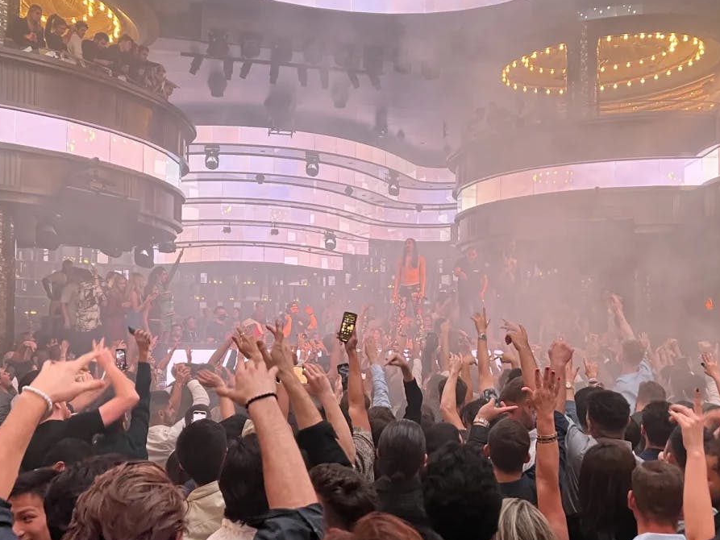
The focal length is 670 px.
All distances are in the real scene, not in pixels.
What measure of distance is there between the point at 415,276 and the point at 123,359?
16282 millimetres

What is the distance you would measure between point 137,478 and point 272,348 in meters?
0.81

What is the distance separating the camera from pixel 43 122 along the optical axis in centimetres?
1002

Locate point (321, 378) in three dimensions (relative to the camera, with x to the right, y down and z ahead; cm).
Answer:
(-17, 47, 288)

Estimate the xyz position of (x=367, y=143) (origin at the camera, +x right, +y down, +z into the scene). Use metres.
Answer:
(0.30, -5.12, 27.38)

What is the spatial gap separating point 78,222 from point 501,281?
9.53m

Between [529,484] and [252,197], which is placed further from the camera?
[252,197]

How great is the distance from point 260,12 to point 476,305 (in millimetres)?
8726

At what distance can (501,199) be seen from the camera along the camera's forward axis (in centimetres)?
1611

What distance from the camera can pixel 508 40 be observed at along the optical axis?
54.2ft

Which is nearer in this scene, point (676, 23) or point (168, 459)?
point (168, 459)

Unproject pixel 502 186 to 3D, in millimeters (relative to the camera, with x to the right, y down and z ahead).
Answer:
(3415, -1988, 16106)

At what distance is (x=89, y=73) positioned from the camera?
1046cm

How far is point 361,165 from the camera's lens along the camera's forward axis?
28.8 m

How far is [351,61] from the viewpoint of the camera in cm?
1616

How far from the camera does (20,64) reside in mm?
9877

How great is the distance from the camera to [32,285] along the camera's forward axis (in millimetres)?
20594

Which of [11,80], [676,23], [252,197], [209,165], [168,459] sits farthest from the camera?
[252,197]

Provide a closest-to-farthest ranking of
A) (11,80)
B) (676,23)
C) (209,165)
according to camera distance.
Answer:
1. (11,80)
2. (676,23)
3. (209,165)

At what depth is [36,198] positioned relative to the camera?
32.9 ft

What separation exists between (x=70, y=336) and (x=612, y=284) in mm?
10693

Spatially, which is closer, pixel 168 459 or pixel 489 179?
pixel 168 459

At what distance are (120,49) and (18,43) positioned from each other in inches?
67.8
